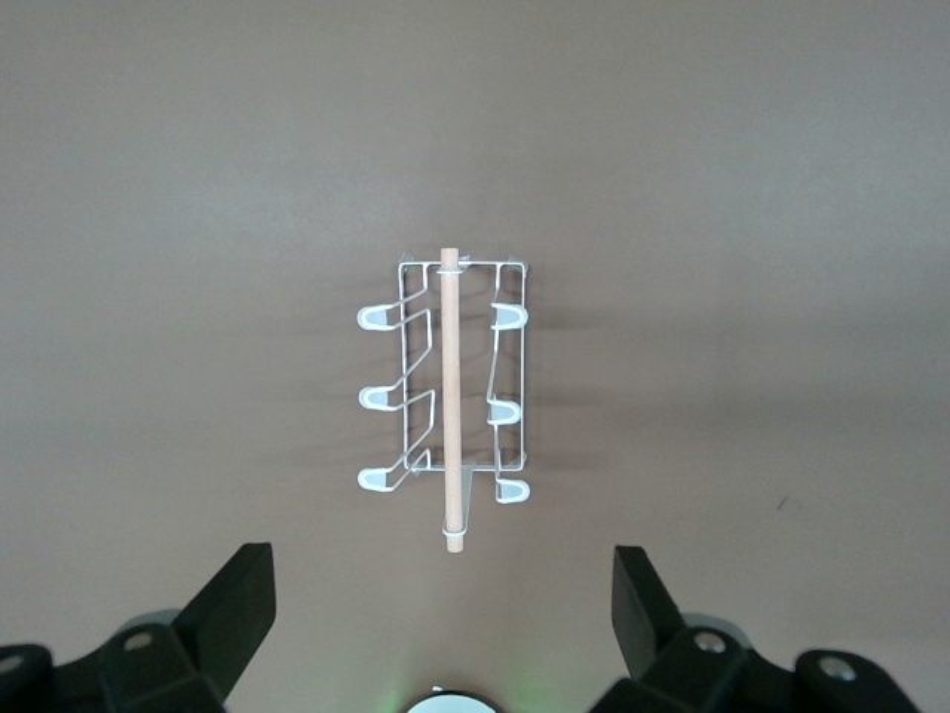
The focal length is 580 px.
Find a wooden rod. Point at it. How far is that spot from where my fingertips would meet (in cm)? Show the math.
Where the fingertips would meet: at (443, 580), depth ≈ 16.4 cm
Wooden rod: at (450, 253), depth ≈ 43.4 cm
Forward = object depth - fingertip depth = 43.4 - 16.4 = 27.0 cm
Right of the fingertips ≈ -1.2 cm
Down from the fingertips ≈ -14.5 cm
Distance = sqrt(forward^2 + right^2 + down^2) = sqrt(27.0^2 + (-1.2)^2 + (-14.5)^2) = 30.7 cm
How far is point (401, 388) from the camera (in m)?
0.64
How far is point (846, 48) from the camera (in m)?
0.56
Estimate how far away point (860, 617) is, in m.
0.67
